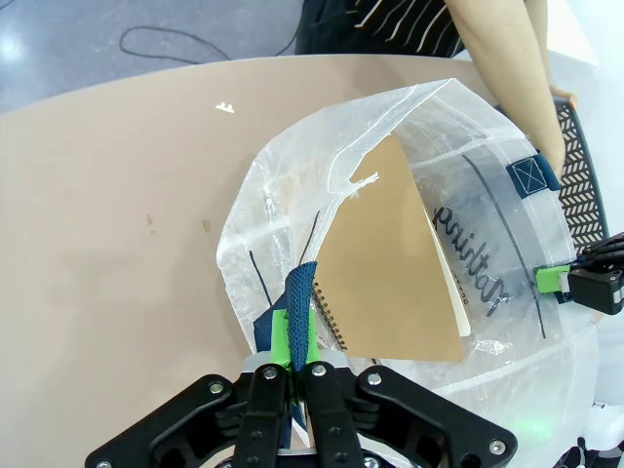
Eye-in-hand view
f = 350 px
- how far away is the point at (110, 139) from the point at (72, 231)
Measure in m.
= 0.107
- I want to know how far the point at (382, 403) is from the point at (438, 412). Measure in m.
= 0.018
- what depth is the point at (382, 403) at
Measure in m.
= 0.099
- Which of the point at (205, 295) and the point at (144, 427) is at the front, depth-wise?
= point at (144, 427)
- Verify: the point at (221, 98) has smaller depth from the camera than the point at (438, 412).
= No.
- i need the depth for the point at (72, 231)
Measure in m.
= 0.302
